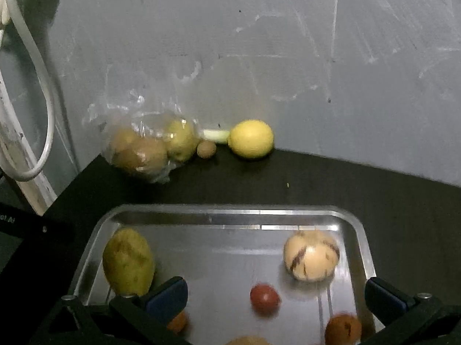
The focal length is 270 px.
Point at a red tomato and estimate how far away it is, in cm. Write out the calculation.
Position in the image: (264, 298)
Edge pixels: (250, 300), (281, 300)
Size in the image = 281 − 250 = 31 px
Real size ≈ 2.6 cm
Depth = focal length × real size ÷ size in the image = 270 × 2.6 ÷ 31 = 22.6 cm
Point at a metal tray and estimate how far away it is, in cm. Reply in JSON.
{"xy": [357, 240], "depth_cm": 27.0}
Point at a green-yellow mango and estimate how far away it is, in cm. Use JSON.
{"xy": [128, 259], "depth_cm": 21.0}
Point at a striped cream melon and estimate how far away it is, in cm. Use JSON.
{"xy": [311, 256], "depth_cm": 22.8}
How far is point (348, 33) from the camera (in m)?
0.26
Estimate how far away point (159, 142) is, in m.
0.34
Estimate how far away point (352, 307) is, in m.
0.23
